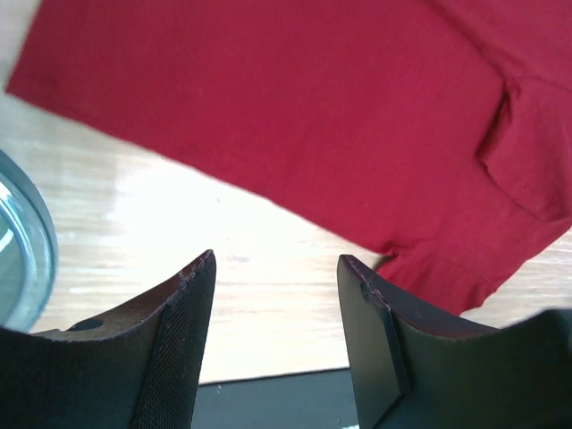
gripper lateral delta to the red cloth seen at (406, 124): 12.6 centimetres right
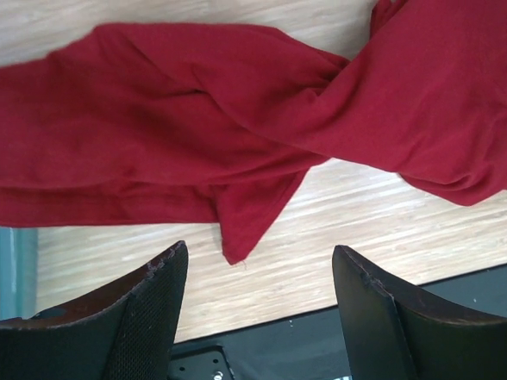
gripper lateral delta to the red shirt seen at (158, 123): 8.5 centimetres left
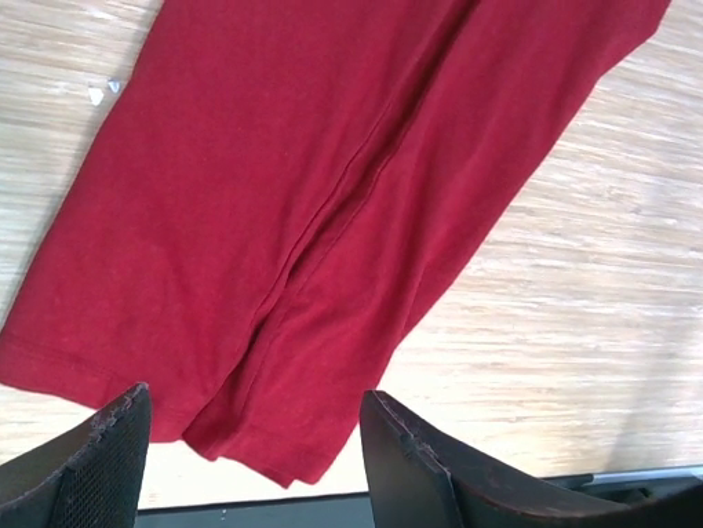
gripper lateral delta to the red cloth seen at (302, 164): 2.3 centimetres right
